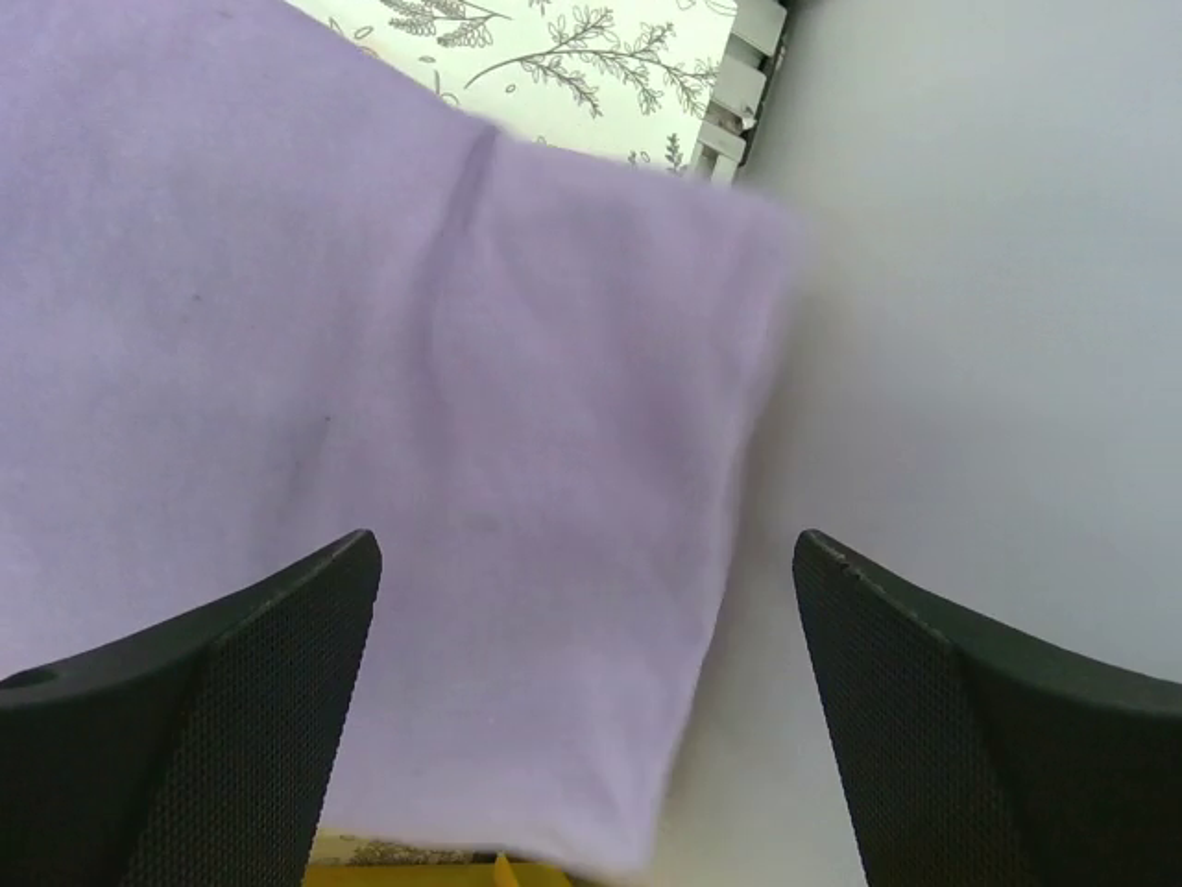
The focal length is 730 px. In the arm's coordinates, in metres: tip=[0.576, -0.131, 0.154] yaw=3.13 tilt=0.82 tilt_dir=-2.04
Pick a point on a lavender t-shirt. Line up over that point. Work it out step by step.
Lavender t-shirt: at (370, 442)
Where the gripper would land: (451, 461)
Gap right in the image ≈ -0.027 m
Gap up in the image ≈ 0.008 m
Image right, in the arm's axes = (cos(yaw), sin(yaw)) = (cos(3.13), sin(3.13)) = (-1.000, 0.012)
Image up, in the arm's axes = (-sin(yaw), cos(yaw)) = (-0.012, -1.000)
Move = gap right * image right + gap up * image up = -0.027 * (-1.000, 0.012) + 0.008 * (-0.012, -1.000) = (0.027, -0.008) m
Goal = tip + move = (0.576, -0.131) + (0.027, -0.008) = (0.603, -0.139) m
Length of the move = sqrt(0.027^2 + (-0.008)^2) = 0.028 m
Lined up already (within 0.02 m)? 0.028 >= 0.02, so no
